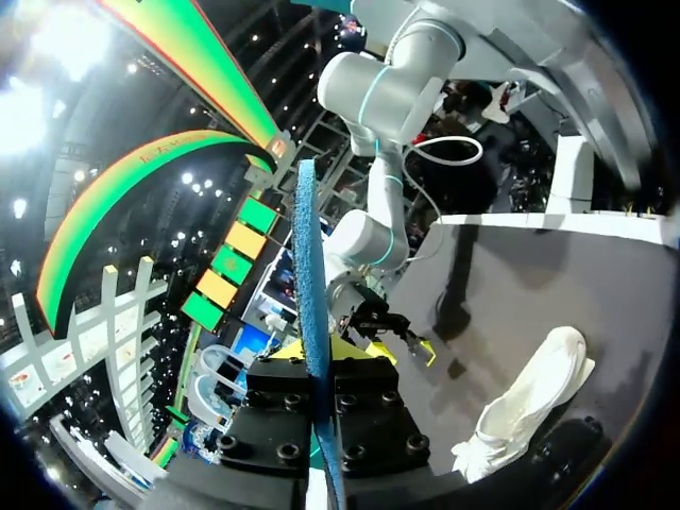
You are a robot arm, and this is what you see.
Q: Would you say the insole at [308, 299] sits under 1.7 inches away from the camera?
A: No
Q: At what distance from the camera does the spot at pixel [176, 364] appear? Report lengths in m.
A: Approx. 6.917 meters
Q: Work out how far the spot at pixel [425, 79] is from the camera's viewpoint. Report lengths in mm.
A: Approx. 248 millimeters
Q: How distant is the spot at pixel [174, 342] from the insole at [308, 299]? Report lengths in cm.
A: Approx. 1000.8 centimeters
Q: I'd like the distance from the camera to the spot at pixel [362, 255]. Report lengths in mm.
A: Approx. 433 millimeters
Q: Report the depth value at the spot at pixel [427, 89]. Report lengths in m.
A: Approx. 0.253 meters
